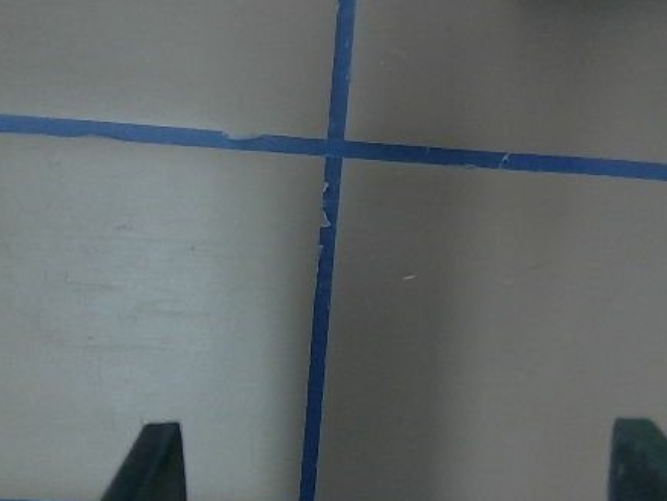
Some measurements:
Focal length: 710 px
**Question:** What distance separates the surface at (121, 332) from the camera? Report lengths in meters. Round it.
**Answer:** 0.43 m.

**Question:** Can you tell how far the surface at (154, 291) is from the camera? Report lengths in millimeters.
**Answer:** 422 mm.

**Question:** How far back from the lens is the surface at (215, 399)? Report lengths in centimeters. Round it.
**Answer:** 44 cm.

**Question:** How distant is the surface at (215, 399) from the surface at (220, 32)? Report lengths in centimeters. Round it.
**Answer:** 22 cm.

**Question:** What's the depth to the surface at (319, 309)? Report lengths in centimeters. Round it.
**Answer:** 43 cm.

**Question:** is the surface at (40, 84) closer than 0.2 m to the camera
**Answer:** No.

